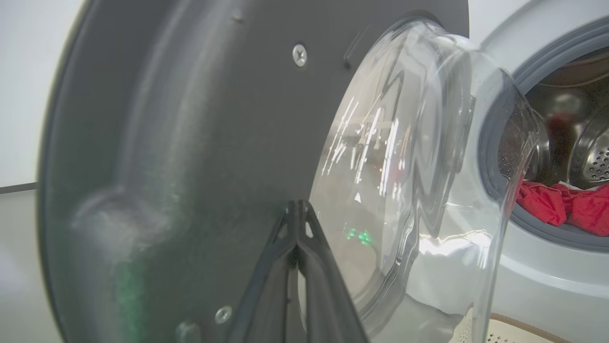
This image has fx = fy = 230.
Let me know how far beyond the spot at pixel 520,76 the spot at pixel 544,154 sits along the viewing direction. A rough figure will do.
roughly 26 centimeters

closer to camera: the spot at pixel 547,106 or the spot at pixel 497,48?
the spot at pixel 497,48

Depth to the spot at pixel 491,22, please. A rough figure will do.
roughly 30 centimeters

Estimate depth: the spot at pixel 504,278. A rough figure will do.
roughly 43 centimeters

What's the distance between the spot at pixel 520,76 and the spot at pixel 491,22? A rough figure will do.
roughly 9 centimeters

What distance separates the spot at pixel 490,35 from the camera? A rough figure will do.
roughly 31 centimeters

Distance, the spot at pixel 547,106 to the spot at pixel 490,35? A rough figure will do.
roughly 42 centimeters

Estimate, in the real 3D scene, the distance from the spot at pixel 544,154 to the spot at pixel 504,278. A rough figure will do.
roughly 38 centimeters

